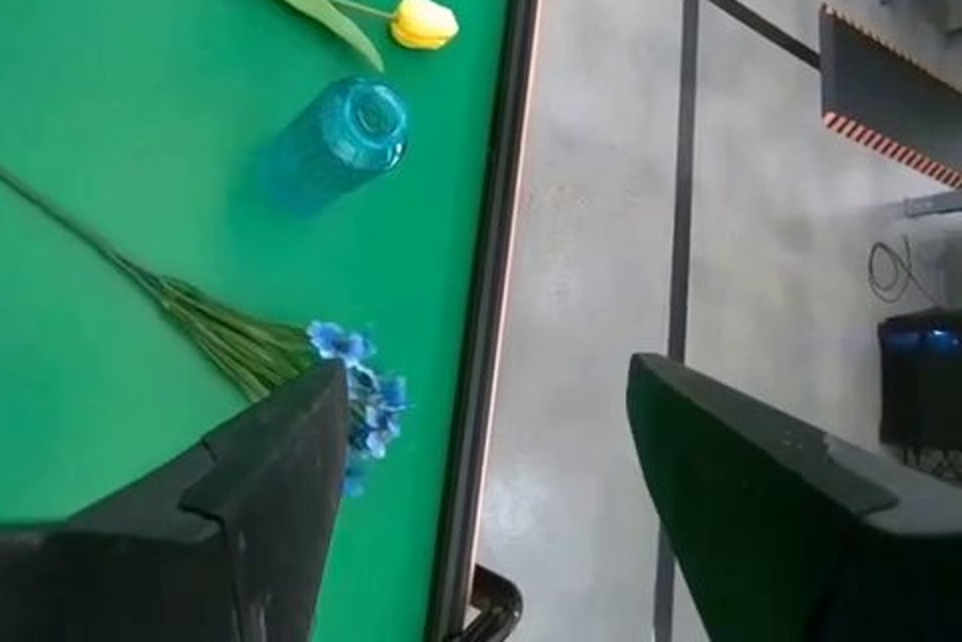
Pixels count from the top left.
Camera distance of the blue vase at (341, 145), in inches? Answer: 13.2 inches.
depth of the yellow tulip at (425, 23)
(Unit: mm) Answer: 478 millimetres.
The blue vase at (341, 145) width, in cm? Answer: 5.3 centimetres.
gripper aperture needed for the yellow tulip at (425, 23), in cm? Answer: 4.5 centimetres.
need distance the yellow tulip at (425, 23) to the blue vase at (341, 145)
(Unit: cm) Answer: 19.1 centimetres.
